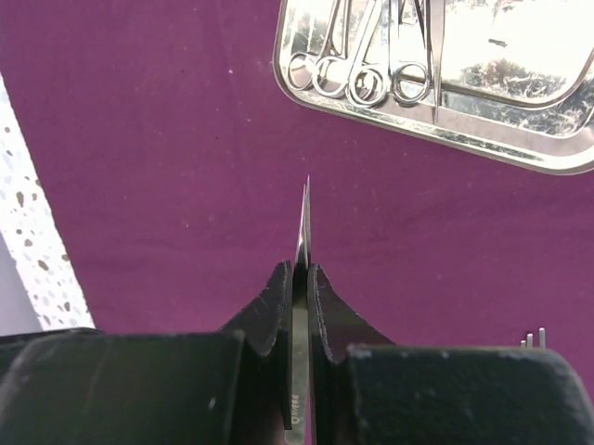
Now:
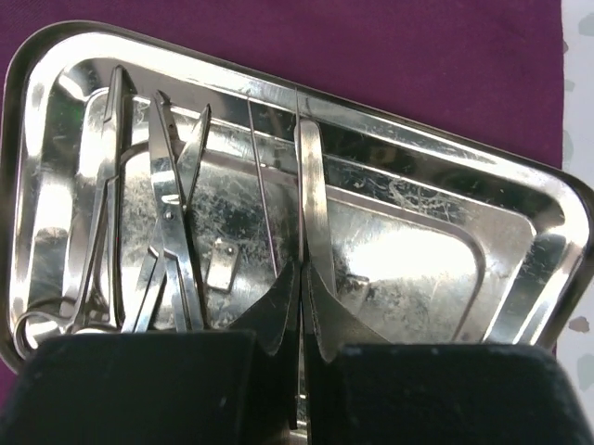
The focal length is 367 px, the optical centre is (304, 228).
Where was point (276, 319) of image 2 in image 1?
on the gripper
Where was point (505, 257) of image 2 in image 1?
out of view
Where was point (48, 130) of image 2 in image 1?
out of view
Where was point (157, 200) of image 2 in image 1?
out of view
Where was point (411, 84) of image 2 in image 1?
out of view
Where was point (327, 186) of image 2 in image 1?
out of view
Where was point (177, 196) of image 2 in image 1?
out of view
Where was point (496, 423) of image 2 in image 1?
on the gripper
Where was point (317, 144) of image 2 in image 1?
out of view
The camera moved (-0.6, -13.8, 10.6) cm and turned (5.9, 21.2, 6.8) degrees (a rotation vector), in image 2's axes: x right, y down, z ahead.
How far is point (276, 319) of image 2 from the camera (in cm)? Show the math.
Match in image 1: it moves with the camera, so can't triangulate
Estimated depth ≈ 8.8 cm
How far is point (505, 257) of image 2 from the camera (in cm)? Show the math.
Match in image 1: out of view, so can't triangulate
Estimated depth ≈ 16.3 cm
